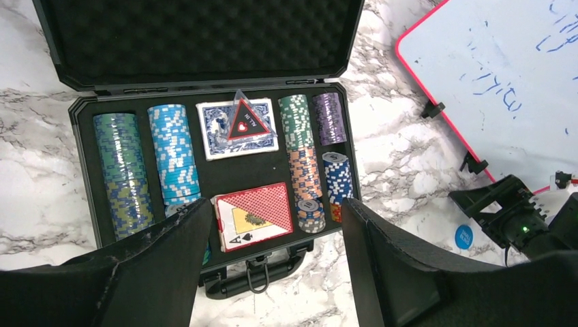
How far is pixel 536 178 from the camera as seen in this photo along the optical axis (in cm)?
56.8

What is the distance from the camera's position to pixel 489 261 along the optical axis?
25.36 inches

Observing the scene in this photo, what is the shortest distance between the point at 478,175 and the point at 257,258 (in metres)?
0.530

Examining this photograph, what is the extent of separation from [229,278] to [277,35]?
1.043ft

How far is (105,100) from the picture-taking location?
30.0 centimetres

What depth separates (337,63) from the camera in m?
0.416

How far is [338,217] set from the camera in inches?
16.02

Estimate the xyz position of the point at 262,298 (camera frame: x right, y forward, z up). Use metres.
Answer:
(-0.043, 0.421, -0.189)

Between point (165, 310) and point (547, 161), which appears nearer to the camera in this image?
point (165, 310)

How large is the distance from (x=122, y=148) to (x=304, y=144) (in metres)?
0.203

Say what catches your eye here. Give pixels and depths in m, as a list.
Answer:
- case [272, 273]: 0.405 m
- blue-backed deck [212, 133]: 0.337 m
- red deck [253, 214]: 0.355 m
- red-triangle button [243, 122]: 0.343 m

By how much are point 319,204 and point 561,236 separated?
0.341m

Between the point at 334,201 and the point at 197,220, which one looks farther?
the point at 334,201

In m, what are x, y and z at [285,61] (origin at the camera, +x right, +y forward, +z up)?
(-0.009, 0.386, 0.138)

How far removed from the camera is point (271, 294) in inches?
16.82

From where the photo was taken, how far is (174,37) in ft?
1.029

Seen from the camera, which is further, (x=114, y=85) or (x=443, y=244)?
(x=443, y=244)

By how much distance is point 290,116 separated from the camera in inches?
14.73
